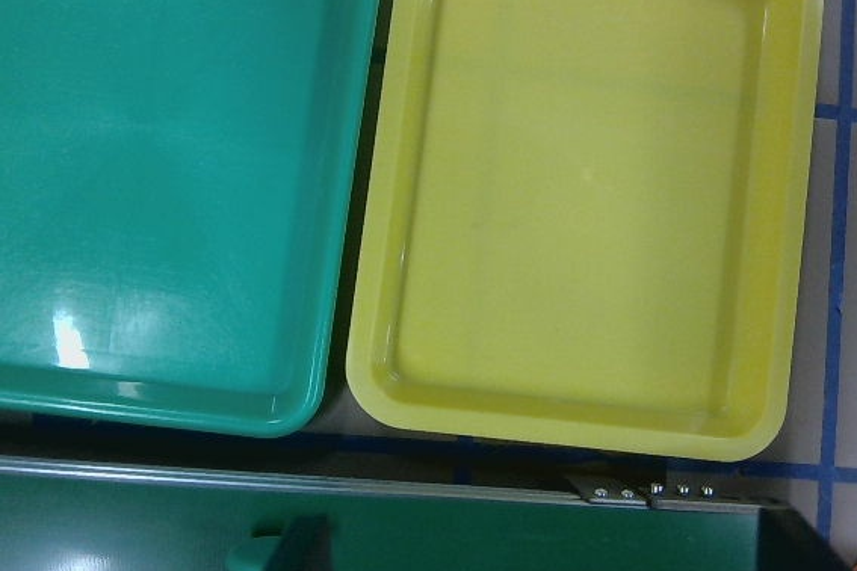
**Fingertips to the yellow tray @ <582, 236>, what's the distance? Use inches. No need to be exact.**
12 inches.

